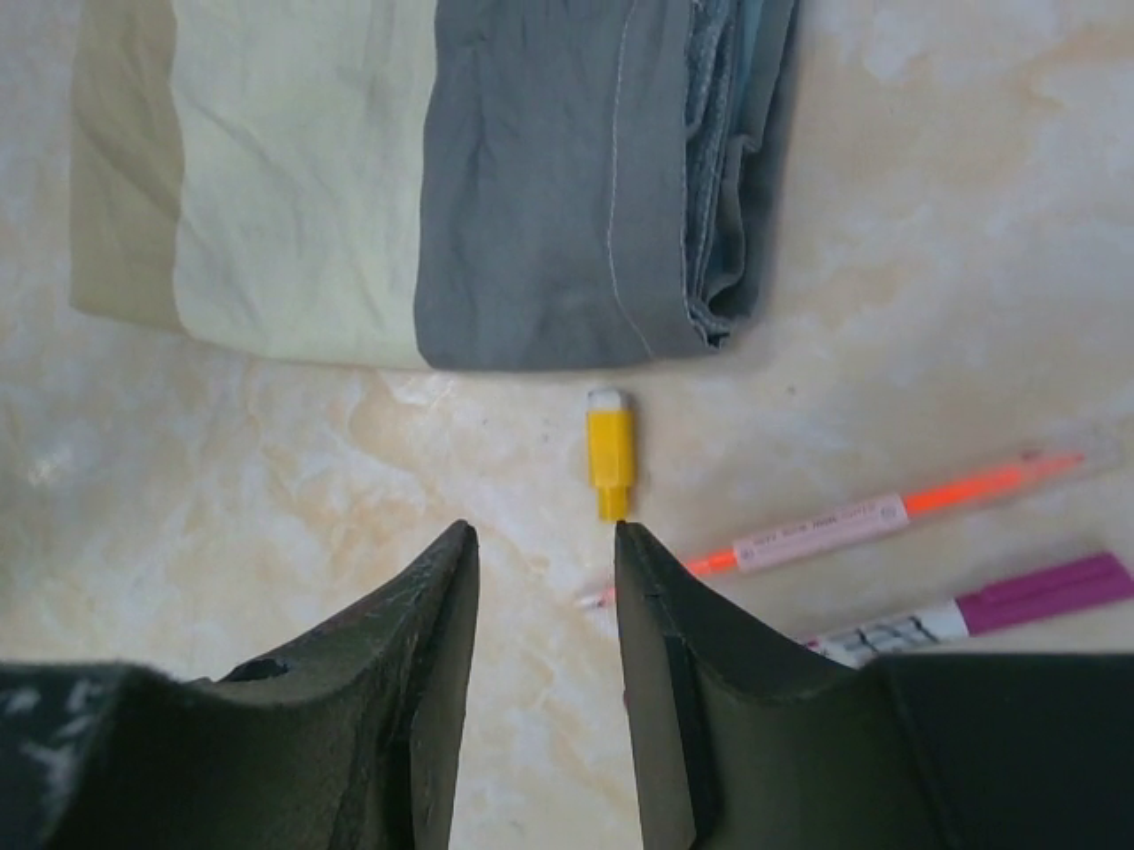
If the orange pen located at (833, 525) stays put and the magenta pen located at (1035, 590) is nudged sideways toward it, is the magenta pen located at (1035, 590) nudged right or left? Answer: left
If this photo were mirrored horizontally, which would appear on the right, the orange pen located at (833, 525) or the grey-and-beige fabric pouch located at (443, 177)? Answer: the grey-and-beige fabric pouch
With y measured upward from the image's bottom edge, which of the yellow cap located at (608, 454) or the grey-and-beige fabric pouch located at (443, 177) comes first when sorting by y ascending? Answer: the yellow cap
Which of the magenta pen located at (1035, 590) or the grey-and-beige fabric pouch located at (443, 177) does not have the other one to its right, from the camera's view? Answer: the magenta pen
